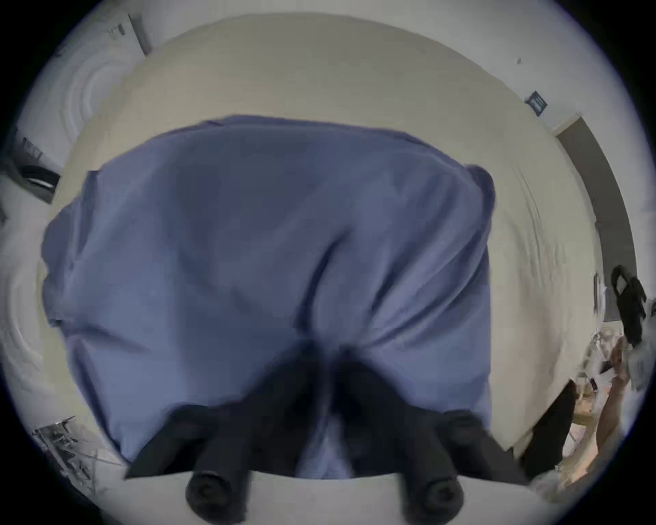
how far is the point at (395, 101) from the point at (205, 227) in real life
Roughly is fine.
About 9 inches.

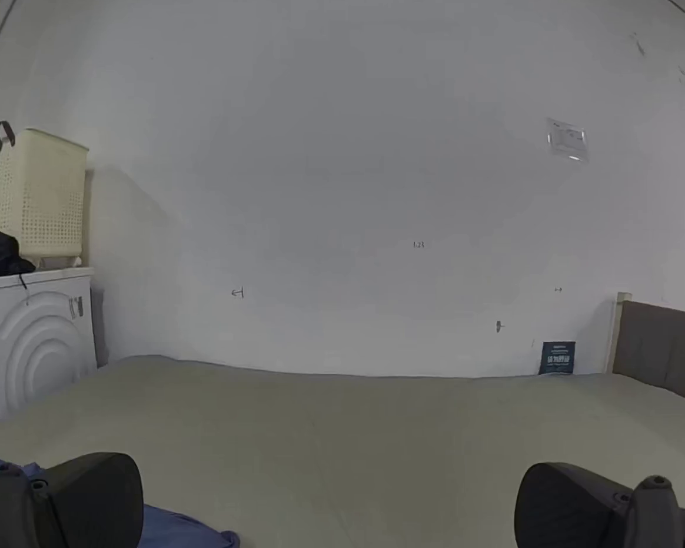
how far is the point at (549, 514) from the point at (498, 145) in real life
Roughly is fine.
About 53 inches.

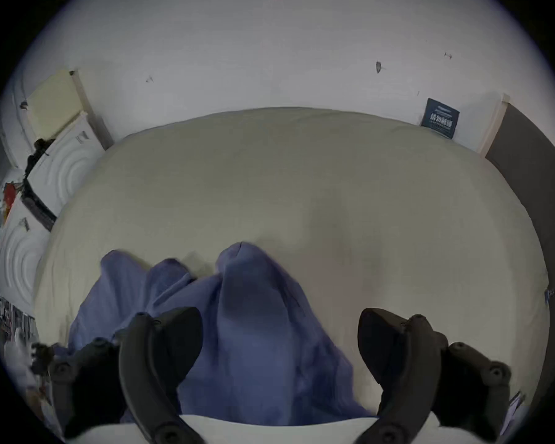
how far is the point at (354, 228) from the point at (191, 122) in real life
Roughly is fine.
About 29 inches.

